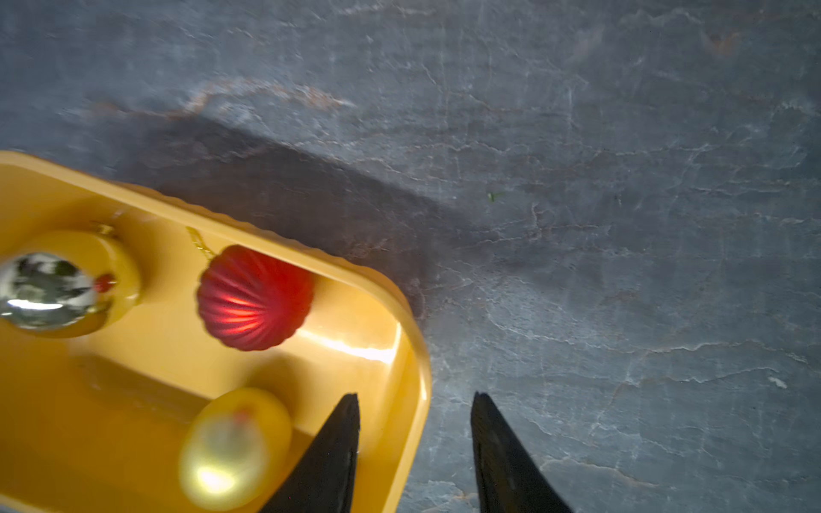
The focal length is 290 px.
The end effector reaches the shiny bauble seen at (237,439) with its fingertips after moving 9.6 cm left, 6.8 cm down and 3.3 cm forward.
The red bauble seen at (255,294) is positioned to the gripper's left.
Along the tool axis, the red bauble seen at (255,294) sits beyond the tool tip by 5.4 cm.
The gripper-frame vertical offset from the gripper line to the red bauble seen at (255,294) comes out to 0.6 cm up.
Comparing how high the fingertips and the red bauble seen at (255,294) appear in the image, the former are lower.
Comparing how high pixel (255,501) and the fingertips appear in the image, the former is lower.
